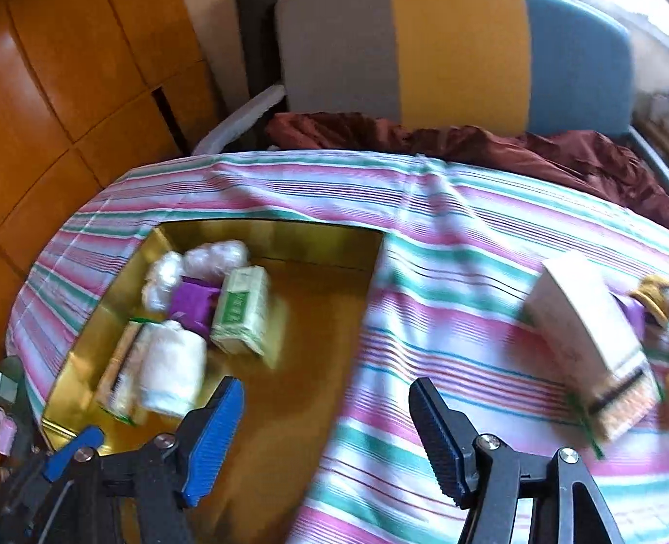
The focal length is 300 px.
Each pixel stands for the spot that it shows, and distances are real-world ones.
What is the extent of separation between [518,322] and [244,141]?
0.807 m

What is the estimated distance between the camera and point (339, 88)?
79.6 cm

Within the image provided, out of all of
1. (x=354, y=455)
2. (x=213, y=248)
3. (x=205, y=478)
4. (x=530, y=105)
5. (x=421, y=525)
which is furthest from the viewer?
(x=530, y=105)

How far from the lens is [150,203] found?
0.465 metres

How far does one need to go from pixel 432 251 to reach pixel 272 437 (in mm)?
211

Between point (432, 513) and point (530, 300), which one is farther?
point (530, 300)

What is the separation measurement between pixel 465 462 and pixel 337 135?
52.3cm

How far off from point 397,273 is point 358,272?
34mm

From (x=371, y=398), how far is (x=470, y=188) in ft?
0.876

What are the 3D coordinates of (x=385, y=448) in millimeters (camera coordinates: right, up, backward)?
(34, -112, -165)

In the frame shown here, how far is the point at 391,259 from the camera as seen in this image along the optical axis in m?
0.258

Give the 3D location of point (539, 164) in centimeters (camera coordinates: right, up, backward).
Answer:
(29.1, 16.2, -33.3)

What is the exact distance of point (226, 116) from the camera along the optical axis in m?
1.250

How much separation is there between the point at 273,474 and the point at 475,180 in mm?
374

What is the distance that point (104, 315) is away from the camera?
0.817 ft

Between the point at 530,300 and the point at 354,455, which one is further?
the point at 530,300

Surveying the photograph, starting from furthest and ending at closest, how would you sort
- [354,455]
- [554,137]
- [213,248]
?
1. [554,137]
2. [213,248]
3. [354,455]

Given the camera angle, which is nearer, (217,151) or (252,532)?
(252,532)

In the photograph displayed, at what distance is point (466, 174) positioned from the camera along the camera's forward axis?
34.3cm

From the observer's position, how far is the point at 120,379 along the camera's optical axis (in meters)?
0.205

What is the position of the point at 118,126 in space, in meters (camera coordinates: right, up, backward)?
(-0.733, 0.531, -0.743)

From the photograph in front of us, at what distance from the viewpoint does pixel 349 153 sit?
1.345 feet

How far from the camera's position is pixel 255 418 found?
0.647 feet
